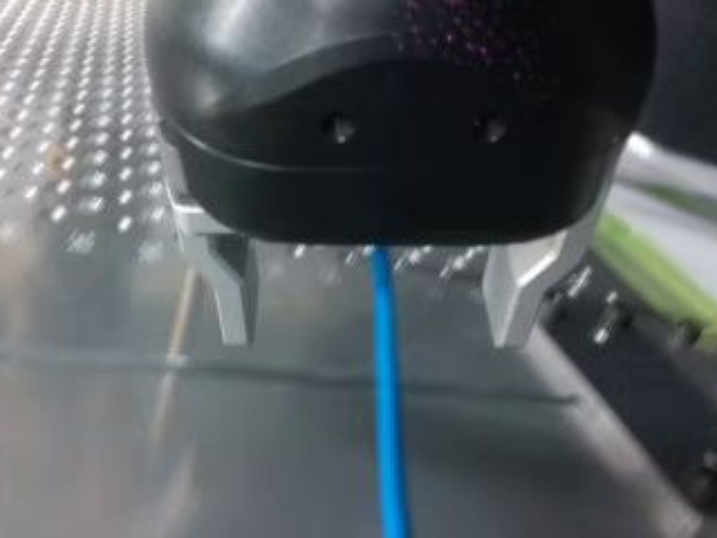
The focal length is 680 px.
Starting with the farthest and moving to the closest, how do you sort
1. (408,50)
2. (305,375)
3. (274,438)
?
(305,375) > (274,438) > (408,50)

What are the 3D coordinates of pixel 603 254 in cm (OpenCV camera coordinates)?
(11.9, -0.7, 33.9)

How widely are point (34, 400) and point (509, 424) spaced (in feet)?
0.40

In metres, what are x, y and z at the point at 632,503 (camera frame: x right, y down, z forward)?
(0.070, 0.060, 0.176)

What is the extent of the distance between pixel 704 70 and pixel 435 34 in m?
0.80

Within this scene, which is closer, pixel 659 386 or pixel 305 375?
pixel 305 375

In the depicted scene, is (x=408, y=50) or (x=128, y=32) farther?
(x=128, y=32)

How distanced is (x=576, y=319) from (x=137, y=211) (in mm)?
160

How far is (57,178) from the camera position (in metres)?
0.23

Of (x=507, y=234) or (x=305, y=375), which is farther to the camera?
(x=305, y=375)

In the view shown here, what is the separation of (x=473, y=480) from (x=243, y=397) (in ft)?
0.19

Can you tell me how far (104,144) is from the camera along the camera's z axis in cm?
26.8

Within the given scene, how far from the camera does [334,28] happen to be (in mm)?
80

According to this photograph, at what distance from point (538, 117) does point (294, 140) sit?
0.101 feet

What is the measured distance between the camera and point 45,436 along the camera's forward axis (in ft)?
0.44

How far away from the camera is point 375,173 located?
92 mm

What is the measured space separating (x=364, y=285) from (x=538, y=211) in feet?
0.45

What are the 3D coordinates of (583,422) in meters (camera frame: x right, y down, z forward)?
(0.066, 0.045, 0.202)

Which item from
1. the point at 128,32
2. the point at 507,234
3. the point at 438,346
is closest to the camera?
the point at 507,234

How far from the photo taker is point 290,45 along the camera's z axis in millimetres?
82

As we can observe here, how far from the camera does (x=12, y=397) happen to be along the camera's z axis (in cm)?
13.9

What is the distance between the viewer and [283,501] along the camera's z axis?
13.9cm

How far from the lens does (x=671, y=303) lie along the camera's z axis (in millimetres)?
309
